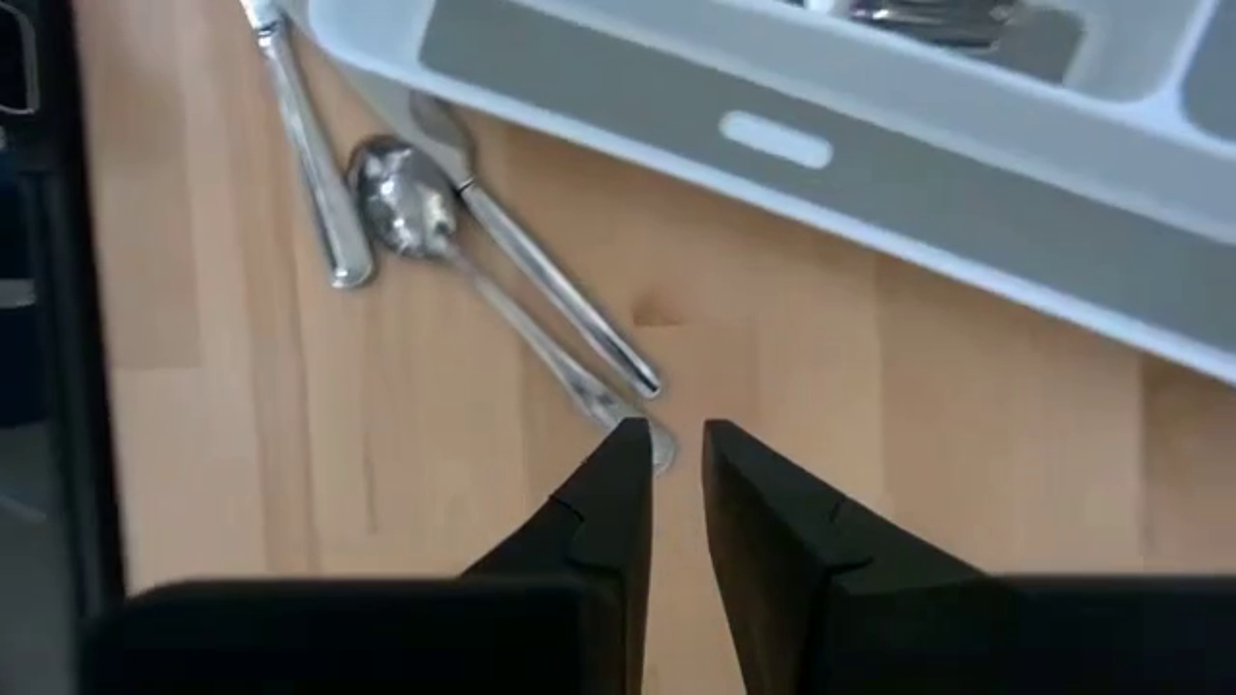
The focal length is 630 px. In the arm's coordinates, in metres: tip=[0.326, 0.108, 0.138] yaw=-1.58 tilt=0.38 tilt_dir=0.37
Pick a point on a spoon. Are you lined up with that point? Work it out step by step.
Spoon: pixel (402, 197)
Where the gripper would land: (696, 394)
Gap right in the image ≈ -0.120 m
Gap up in the image ≈ 0.080 m
Image right, in the arm's axes = (cos(yaw), sin(yaw)) = (cos(-1.58), sin(-1.58)) = (-0.009, -1.000)
Image up, in the arm's axes = (-sin(yaw), cos(yaw)) = (1.000, -0.009)
Move = gap right * image right + gap up * image up = -0.120 * (-0.009, -1.000) + 0.080 * (1.000, -0.009) = (0.081, 0.119) m
Goal = tip + move = (0.326, 0.108) + (0.081, 0.119) = (0.407, 0.227) m
Distance to move = sqrt(0.081^2 + 0.119^2) = 0.144 m
Lined up (within 0.02 m)? 0.144 >= 0.02, so no
